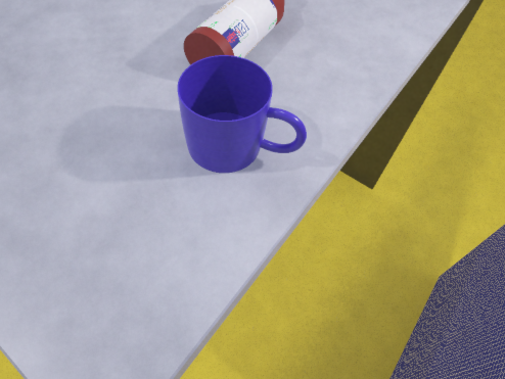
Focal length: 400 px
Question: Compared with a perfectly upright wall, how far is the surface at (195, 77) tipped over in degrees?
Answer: 1°

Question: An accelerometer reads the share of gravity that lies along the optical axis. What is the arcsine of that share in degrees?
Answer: 58°

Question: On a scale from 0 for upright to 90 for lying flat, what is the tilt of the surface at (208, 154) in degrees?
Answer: 4°

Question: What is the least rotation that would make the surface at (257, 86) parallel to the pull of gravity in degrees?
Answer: 1°

